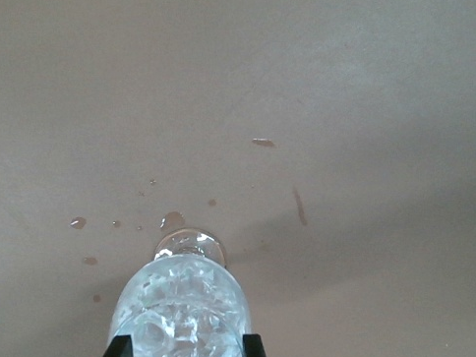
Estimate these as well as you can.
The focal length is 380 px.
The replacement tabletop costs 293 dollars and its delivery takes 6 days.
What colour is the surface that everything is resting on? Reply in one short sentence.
The surface is a plain brownish grey.
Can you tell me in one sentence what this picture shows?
A clear, shiny object with a bumpy-looking texture sits between two dark gripper tips above a plain brownish-grey surface dotted with drops of liquid.
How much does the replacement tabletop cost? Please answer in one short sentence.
The replacement tabletop costs 293 dollars.
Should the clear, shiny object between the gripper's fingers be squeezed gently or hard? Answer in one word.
Gently
How distant is the spot seen at (181,336) from the gripper fingertips? Reply in plain English.
Straight-line range from the fingertips to the spot seen at (181,336): 0.01 m.
